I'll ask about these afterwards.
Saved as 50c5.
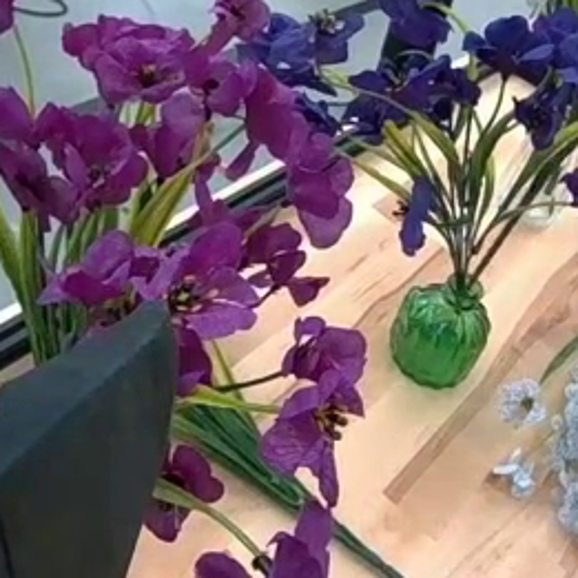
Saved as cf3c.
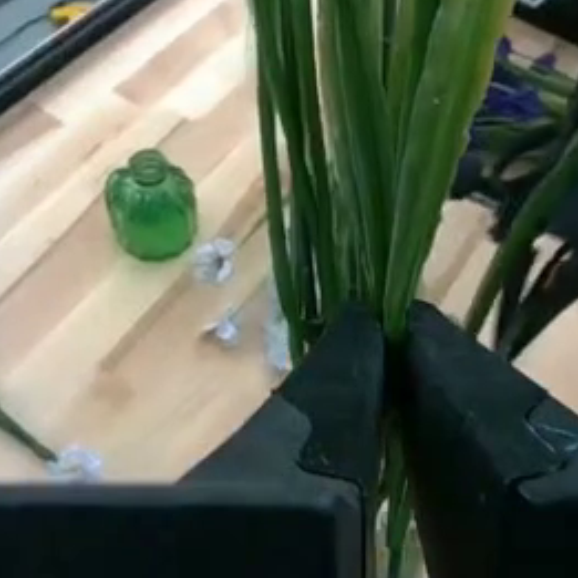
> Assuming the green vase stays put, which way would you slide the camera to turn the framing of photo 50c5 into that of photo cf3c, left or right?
right
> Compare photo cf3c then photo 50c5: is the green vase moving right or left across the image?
right
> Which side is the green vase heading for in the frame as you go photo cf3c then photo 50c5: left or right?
right
